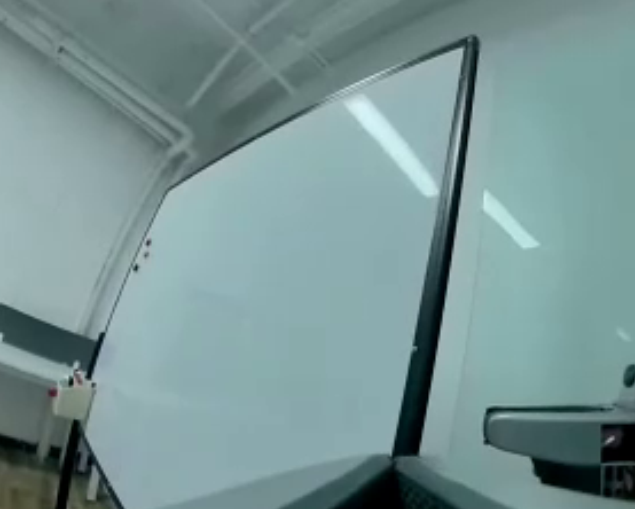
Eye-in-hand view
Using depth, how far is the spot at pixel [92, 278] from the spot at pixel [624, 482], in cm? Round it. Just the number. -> 310
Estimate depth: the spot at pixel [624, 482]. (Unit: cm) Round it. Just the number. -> 13
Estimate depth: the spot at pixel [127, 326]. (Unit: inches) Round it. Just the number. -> 37
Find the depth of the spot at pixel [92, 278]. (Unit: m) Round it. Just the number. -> 2.56
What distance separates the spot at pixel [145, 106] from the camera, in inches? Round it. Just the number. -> 108
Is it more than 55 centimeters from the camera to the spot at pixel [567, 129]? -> Yep
